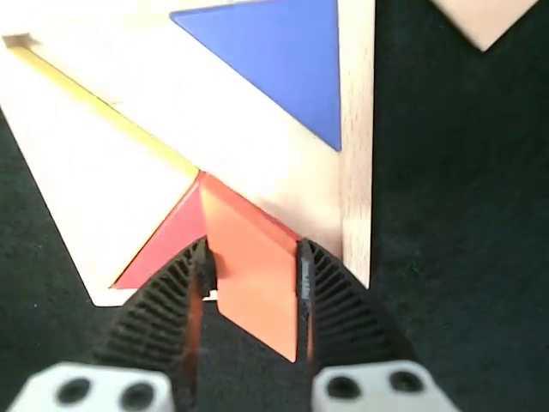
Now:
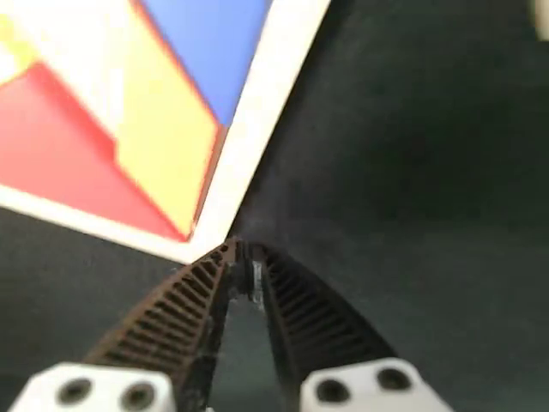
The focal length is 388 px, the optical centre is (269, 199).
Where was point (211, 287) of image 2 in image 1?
on the gripper
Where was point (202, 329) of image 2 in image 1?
on the gripper
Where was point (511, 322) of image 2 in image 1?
out of view
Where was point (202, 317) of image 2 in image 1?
on the gripper
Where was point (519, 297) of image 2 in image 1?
out of view
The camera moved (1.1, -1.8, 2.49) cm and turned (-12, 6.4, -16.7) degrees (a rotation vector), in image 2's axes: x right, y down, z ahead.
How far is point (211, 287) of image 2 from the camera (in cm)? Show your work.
In image 1: it moves with the camera, so can't triangulate
Estimated depth ≈ 10.9 cm
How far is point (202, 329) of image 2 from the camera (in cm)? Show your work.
In image 1: it moves with the camera, so can't triangulate
Estimated depth ≈ 9.2 cm
